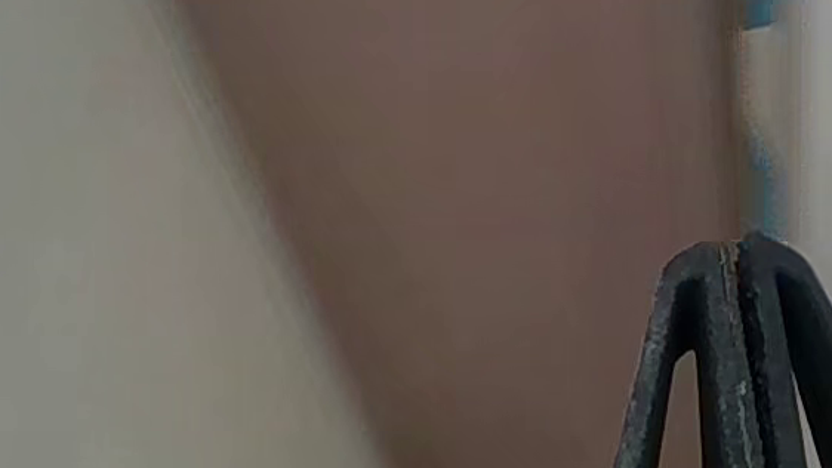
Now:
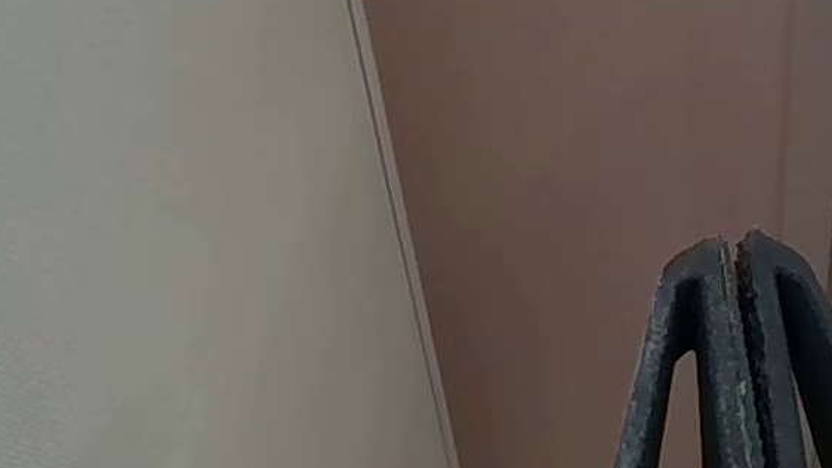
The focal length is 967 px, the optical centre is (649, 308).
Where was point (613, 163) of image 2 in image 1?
[484, 108]
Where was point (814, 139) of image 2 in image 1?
[690, 57]
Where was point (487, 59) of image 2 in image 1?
[328, 18]
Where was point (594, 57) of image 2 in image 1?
[444, 0]
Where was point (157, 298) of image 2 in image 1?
out of view
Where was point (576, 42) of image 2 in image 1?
out of view
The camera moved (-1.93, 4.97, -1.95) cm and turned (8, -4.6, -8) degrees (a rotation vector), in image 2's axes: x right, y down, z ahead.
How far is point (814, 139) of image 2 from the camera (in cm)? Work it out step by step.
Match in image 1: (690, 57)
Lens distortion: small
Corrected for the turn = (690, 57) rotated by (-8, 4.6, 8) degrees = (791, 208)
Parallax in y = 208 - 139 = 69 px
Pixels from centre = 208 - 308 = -100 px
Depth = (focal length × move down - pixels from centre × move ahead) / parallax = (967 × 4.97 - (-100) × (-1.95)) / 69 = (4805.99 - 195) / 69 = 4610.99 / 69 = 66.8 cm
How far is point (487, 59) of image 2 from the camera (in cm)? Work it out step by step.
Match in image 1: (328, 18)
Lens distortion: small
Corrected for the turn = (328, 18) rotated by (-8, 4.6, 8) degrees = (453, 130)
Parallax in y = 130 - 59 = 71 px
Pixels from centre = 130 - 308 = -178 px
Depth = (focal length × move down - pixels from centre × move ahead) / parallax = (967 × 4.97 - (-178) × (-1.95)) / 71 = (4805.99 - 347.1) / 71 = 4458.89 / 71 = 62.8 cm
